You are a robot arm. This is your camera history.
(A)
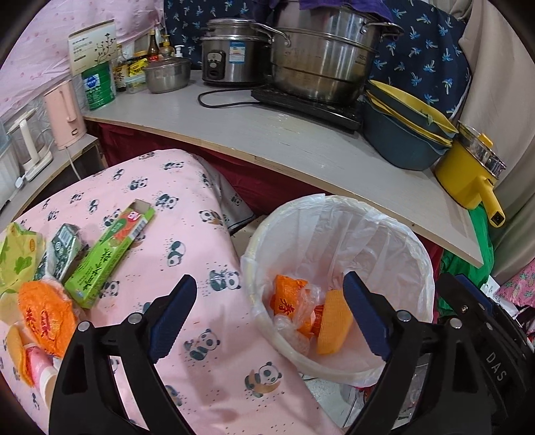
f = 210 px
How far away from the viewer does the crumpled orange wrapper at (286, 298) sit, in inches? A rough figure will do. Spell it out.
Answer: Fourteen inches.
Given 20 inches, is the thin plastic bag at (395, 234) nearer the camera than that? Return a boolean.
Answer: True
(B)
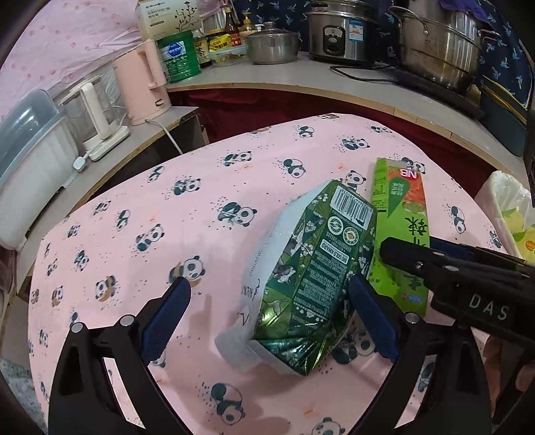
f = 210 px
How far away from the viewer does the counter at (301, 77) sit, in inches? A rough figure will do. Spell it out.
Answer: Fifteen inches.
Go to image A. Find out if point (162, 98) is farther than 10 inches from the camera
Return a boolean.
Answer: True
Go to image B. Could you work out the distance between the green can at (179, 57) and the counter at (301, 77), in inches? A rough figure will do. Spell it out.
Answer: Seventeen inches.
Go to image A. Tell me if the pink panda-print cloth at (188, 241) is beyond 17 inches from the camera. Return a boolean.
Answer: False
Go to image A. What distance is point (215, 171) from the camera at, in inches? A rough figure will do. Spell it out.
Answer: Eighteen inches.
